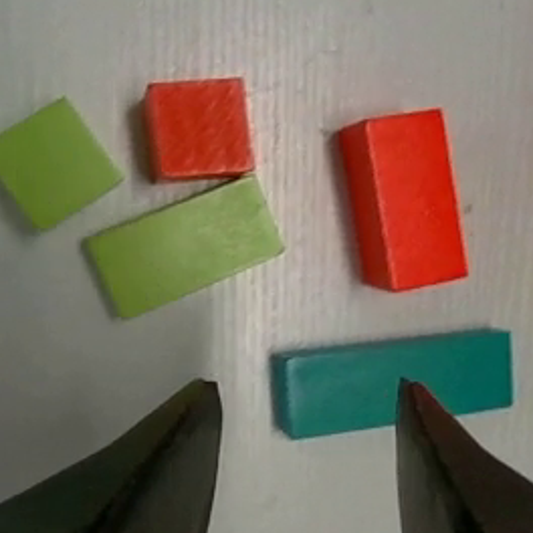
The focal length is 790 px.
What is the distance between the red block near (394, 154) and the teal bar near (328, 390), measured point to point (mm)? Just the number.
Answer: 72
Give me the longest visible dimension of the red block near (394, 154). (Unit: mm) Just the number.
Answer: 48
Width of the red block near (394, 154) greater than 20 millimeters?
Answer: Yes.
